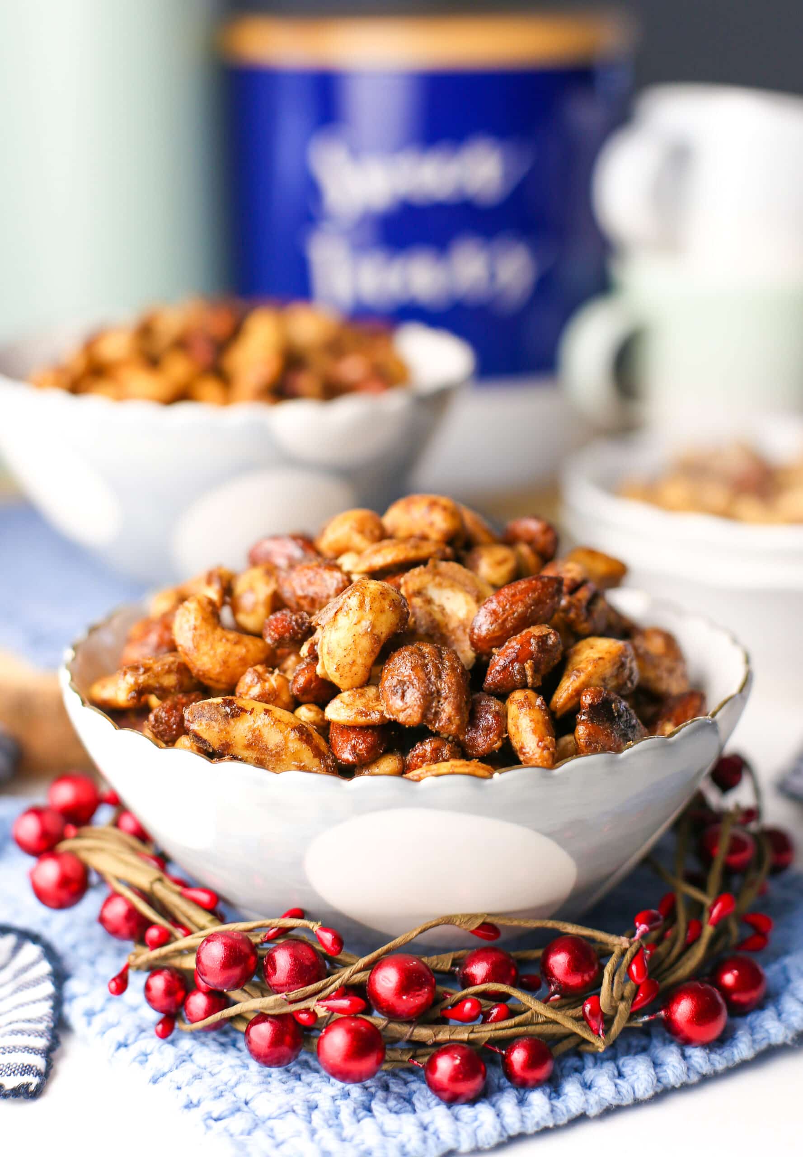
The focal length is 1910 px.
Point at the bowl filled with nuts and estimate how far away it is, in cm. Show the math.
Position in the image: (409, 717)
Edges: (75, 722), (742, 708)
Apparent span = √((742 − 75)² + (722 − 708)²) = 667 px
Physical span ≈ 13.6 cm
Distance = focal length × physical span ÷ apparent span = 1910 × 13.6 ÷ 667 = 38.9 cm
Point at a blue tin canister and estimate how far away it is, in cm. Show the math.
Position in the image: (427, 169)
Edges: (229, 134), (587, 197)
Apparent span = √((587 − 229)² + (197 − 134)²) = 364 px
Physical span ≈ 14.0 cm
Distance = focal length × physical span ÷ apparent span = 1910 × 14.0 ÷ 364 = 73.5 cm
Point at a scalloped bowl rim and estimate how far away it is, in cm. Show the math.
Position in the image: (424, 782)
Edges: (64, 694), (744, 690)
Apparent span = √((744 − 64)² + (694 − 690)²) = 680 px
Physical span ≈ 13.0 cm
Distance = focal length × physical span ÷ apparent span = 1910 × 13.0 ÷ 680 = 36.5 cm
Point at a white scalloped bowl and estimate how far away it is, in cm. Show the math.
Position in the image: (407, 821)
Edges: (143, 821), (694, 789)
Apparent span = √((694 − 143)² + (821 − 789)²) = 552 px
Physical span ≈ 10.9 cm
Distance = focal length × physical span ÷ apparent span = 1910 × 10.9 ÷ 552 = 37.7 cm
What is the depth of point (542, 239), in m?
0.748
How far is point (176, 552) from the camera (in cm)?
57.3
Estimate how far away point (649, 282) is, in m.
0.709
